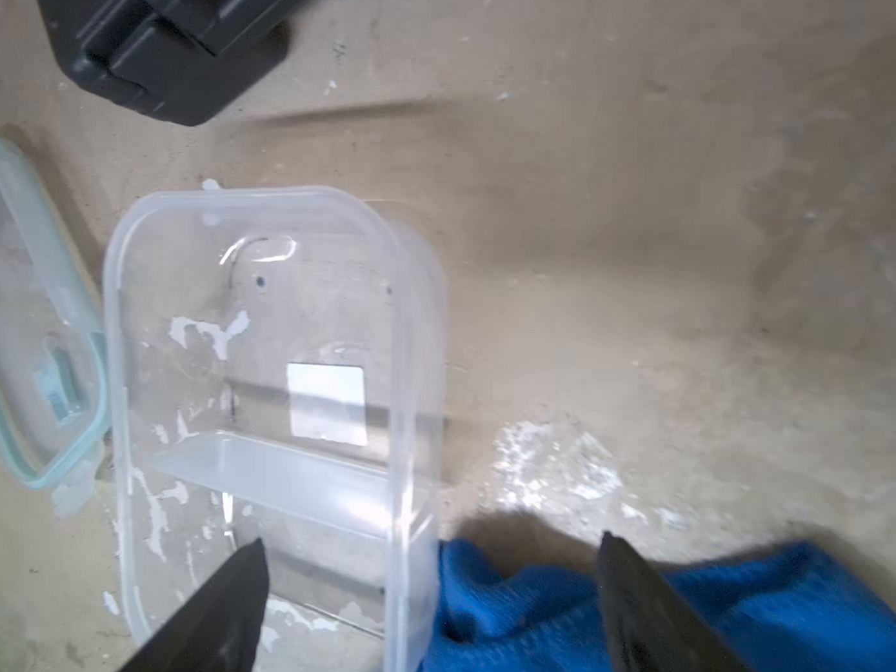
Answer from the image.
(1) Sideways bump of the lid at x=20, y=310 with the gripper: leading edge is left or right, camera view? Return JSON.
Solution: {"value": "left"}
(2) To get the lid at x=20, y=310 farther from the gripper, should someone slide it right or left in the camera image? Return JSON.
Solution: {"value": "left"}
